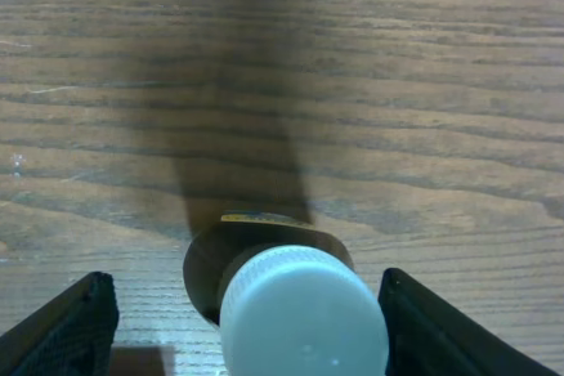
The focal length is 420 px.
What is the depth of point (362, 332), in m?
0.07
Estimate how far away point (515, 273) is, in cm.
18.6
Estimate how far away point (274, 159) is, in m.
0.19
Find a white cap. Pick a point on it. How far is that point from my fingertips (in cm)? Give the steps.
Where the fingertips would meet: pixel (232, 292), depth ≈ 9.5 cm
White cap: pixel (303, 318), depth ≈ 7.2 cm
Forward = object depth − fingertip depth = 7.2 − 9.5 = -2.3 cm
Right of the fingertips ≈ 1.3 cm
Down from the fingertips ≈ -0.4 cm
Straight-line distance = √(forward² + right² + down²) = √((-2.3)² + 1.3² + (-0.4)²) = 2.7 cm
